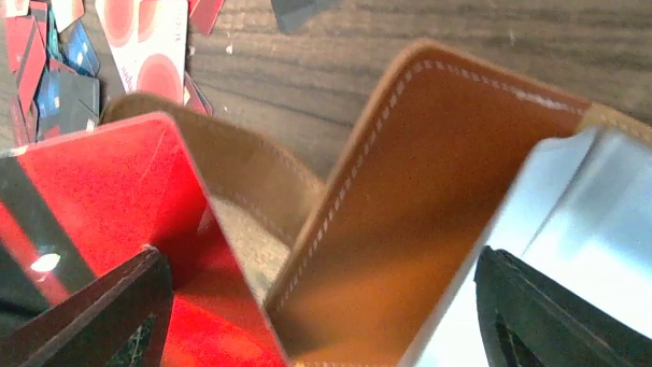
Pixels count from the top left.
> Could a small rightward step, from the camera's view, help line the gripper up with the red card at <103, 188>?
no
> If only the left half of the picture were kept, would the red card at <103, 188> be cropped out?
no
